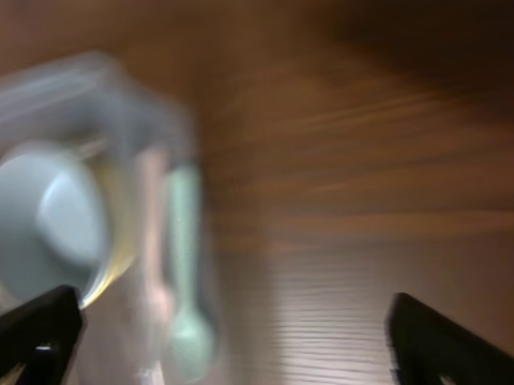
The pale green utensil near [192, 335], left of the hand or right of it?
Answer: Left
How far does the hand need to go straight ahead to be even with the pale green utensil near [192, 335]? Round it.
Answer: 13 centimeters
